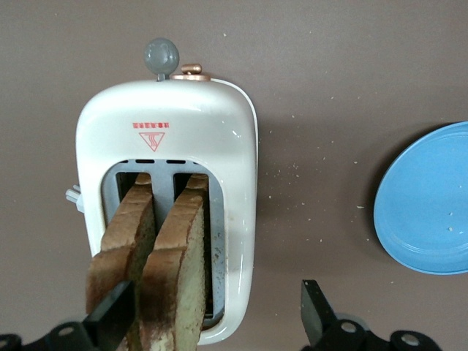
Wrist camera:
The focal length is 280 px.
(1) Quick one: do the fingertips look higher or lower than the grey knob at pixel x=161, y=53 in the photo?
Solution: Lower
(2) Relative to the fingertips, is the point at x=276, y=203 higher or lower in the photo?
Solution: Higher
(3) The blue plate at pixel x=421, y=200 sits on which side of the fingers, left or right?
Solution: Right
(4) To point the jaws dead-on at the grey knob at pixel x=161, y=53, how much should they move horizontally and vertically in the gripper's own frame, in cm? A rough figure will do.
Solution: Left 4 cm and up 14 cm
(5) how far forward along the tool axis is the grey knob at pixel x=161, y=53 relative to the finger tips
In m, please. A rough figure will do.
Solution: Approx. 0.03 m
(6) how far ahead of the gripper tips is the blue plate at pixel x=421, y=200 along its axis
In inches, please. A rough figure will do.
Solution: Approx. 8 in
